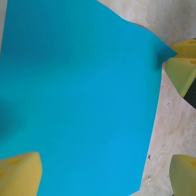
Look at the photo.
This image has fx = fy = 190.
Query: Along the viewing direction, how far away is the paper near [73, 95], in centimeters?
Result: 14 centimeters, roughly.
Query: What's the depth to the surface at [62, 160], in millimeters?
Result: 144 millimeters or so.
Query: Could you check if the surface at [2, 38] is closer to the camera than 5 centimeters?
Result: no
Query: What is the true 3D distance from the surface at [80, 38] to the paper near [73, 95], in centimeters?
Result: Somewhere around 4 centimeters.
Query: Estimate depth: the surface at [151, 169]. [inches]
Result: I'd estimate 11 inches.
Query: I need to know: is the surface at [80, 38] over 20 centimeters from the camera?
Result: no
